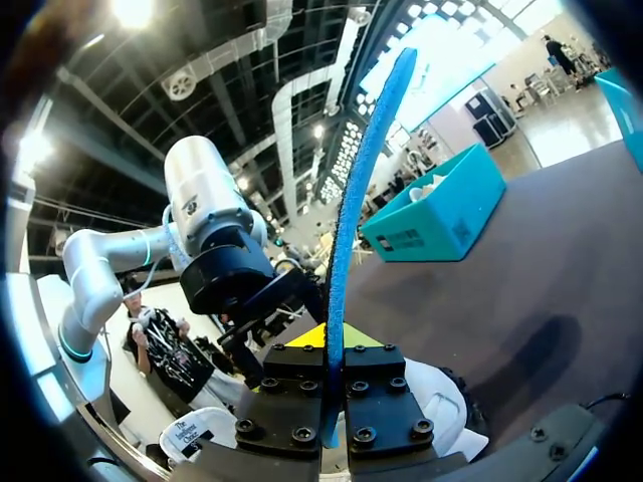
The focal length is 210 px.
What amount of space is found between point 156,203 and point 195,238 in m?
6.335

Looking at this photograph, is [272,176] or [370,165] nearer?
[370,165]

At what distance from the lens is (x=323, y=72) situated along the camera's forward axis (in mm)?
4377

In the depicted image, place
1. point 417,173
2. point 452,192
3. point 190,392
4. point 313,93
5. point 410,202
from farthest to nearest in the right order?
point 417,173
point 313,93
point 190,392
point 410,202
point 452,192

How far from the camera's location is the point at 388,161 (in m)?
6.460

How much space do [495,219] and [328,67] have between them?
6.263 metres

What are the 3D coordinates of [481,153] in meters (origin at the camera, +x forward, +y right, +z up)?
(0.396, 0.363, 0.233)

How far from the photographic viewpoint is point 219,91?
11.515 ft

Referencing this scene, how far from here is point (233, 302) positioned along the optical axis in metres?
0.180

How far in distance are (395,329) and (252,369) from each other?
0.240 m

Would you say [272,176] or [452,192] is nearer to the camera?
[452,192]

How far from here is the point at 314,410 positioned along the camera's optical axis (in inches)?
2.12

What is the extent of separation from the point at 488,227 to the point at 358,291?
418 millimetres

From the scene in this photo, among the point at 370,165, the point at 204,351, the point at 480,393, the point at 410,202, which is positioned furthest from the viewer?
the point at 204,351

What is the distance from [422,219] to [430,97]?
4.950ft

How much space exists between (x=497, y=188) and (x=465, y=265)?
258mm

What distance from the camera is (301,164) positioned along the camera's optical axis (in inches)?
282.02

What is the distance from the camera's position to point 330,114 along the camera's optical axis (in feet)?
19.505

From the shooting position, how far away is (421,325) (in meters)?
0.294

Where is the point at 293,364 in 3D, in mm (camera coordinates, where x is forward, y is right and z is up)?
(70, -16, -44)

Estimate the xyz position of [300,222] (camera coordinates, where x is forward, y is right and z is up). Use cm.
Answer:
(691.4, -114.8, 81.3)

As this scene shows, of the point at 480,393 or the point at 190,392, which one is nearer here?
the point at 480,393

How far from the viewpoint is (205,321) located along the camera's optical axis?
151.19 inches
